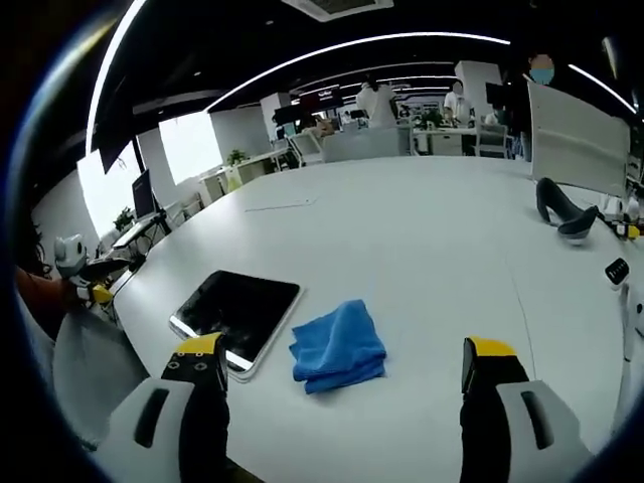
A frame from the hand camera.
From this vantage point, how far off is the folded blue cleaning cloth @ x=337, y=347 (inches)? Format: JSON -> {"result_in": 7.4}
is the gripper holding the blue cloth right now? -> no, the cloth is lying on the table between the open fingers.
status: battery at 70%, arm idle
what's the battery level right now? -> the battery is at 70%.
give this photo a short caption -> gripper reaching over a white office table
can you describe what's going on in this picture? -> a gripper with yellow-tipped fingers is held over a white table, with a tablet-like device with a dark screen and a folded blue cloth in front of it. behind the table is an office with desks, chairs and a few people, under a dark ceiling with bright strip lights.
